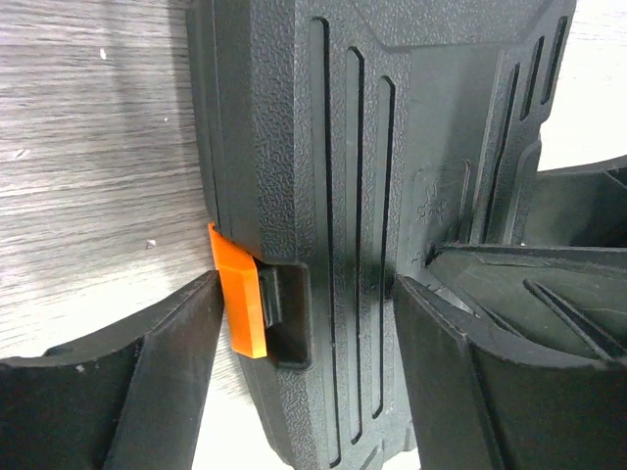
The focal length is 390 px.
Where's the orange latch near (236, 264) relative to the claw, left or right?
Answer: left
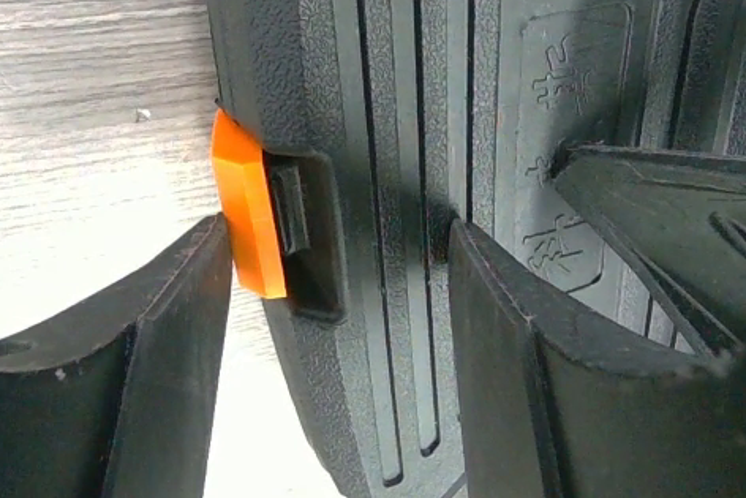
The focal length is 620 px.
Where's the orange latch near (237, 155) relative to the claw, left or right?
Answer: left
